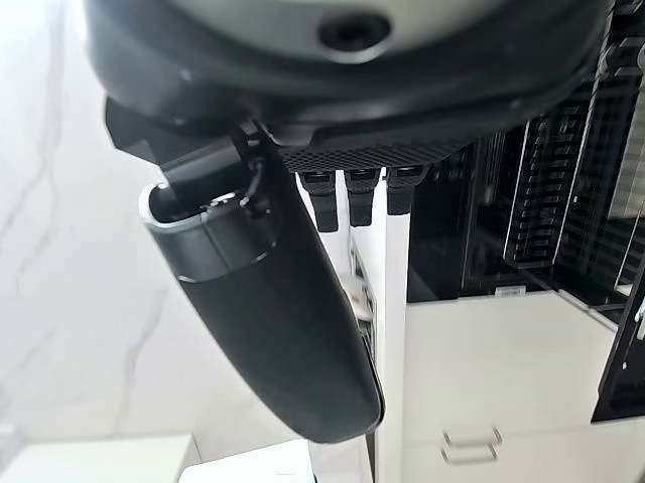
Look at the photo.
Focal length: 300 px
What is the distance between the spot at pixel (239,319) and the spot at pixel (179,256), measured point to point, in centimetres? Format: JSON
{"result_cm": 1.9}
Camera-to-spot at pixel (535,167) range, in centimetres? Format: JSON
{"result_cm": 46.8}
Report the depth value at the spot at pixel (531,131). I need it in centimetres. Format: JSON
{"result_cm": 44.6}
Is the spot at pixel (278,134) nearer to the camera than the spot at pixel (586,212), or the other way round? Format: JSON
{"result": "spot at pixel (278,134)"}
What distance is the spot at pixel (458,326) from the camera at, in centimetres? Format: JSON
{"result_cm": 57.4}
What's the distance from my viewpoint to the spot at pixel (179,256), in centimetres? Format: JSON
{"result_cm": 6.1}
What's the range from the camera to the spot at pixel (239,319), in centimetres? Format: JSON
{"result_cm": 6.9}
